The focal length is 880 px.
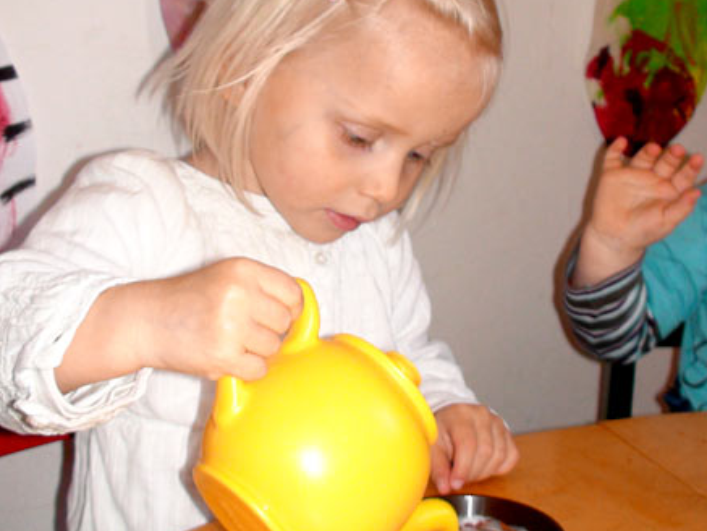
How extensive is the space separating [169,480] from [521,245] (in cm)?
100

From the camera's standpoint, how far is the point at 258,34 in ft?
2.86

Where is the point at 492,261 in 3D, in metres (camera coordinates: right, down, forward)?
(0.27, -0.01, 1.70)

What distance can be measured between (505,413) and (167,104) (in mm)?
940

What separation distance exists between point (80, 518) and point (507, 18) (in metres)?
1.11

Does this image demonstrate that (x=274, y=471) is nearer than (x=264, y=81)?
Yes

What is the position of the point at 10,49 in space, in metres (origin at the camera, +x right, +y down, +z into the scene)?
(-0.44, -0.28, 1.17)

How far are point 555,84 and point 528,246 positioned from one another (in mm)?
318

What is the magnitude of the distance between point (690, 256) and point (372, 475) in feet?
3.08

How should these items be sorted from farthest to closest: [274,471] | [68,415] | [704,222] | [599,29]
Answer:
[599,29] > [704,222] > [68,415] > [274,471]

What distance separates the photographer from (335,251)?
1.06m

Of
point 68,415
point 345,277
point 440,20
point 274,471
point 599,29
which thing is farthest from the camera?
point 599,29

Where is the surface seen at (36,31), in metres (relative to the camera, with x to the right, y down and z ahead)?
(-0.41, -0.30, 1.18)

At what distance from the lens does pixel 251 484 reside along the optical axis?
0.51 meters

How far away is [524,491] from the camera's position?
78 cm

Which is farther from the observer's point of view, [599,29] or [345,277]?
[599,29]

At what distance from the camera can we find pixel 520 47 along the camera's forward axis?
1626 millimetres

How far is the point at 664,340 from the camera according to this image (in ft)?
4.22

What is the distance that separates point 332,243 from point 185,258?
0.19 meters

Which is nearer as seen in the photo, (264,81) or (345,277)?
(264,81)

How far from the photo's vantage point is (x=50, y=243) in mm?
768

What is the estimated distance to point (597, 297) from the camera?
1172mm

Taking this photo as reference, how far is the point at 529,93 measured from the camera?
5.46 feet
